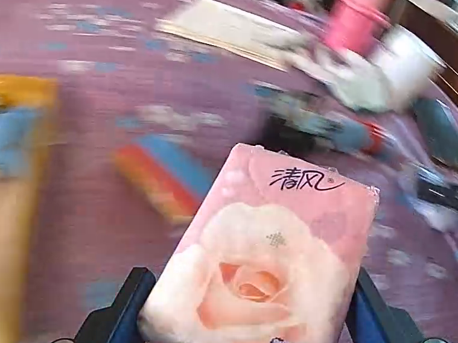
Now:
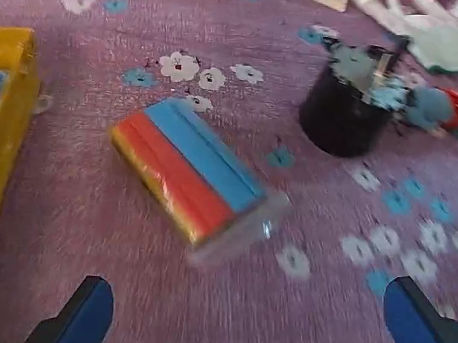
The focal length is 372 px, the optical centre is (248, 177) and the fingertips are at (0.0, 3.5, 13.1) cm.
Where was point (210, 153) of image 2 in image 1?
[189, 171]
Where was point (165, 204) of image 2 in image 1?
[164, 208]
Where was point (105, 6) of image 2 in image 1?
[95, 68]
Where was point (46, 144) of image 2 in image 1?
[60, 167]
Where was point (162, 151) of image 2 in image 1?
[158, 169]
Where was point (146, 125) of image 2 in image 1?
[142, 152]
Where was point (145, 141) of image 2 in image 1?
[144, 163]
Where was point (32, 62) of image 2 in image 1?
[54, 105]
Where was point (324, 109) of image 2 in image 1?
[268, 140]
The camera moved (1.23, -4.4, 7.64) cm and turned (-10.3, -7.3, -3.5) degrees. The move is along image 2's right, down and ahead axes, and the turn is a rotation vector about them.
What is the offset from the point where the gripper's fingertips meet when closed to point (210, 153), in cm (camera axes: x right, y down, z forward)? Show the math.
Same point in image 1: (189, 171)
Lens distortion: small
Corrected for the turn = (189, 171) rotated by (10.3, 7.3, 3.5) degrees = (239, 101)
Disparity in y = 101 − 153 = -52 px
Pixels from centre = 101 − 177 = -76 px
Depth = (focal length × move down − pixels from centre × move ahead) / disparity = (372 × (-4.4) − (-76) × 7.64) / (-52) = (-1636.8 − (-580.64)) / (-52) = -1056.16 / (-52) = 20.3 cm
Right of the camera = (x − centre x) × depth / focal length = (210 − 248) × 20.3 / 372 = -2.1 cm
Down from the camera = (y − centre y) × depth / focal length = (153 − 177) × 20.3 / 372 = -1.3 cm
From the fingertips = (right, down, depth) − fingertips = (-2.1, -1.3, 20.3) − (0.0, 3.5, 13.1) = (-2.1, -4.8, 7.2) cm
Between the fingers? no
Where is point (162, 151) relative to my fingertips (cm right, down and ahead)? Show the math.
Same point in image 1: (158, 169)
Lens distortion: small
Corrected for the turn = (158, 169) rotated by (10.3, 7.3, 3.5) degrees = (208, 98)
Disparity in y = 98 − 151 = -53 px
Pixels from centre = 98 − 177 = -79 px
Depth = (focal length × move down − pixels from centre × move ahead) / disparity = (372 × (-4.4) − (-79) × 7.64) / (-53) = (-1636.8 − (-603.56)) / (-53) = -1033.24 / (-53) = 19.5 cm
Right of the camera = (x − centre x) × depth / focal length = (162 − 248) × 19.5 / 372 = -4.5 cm
Down from the camera = (y − centre y) × depth / focal length = (151 − 177) × 19.5 / 372 = -1.4 cm
From the fingertips = (right, down, depth) − fingertips = (-4.5, -1.4, 19.5) − (0.0, 3.5, 13.1) = (-4.5, -4.9, 6.4) cm
Between the fingers? no
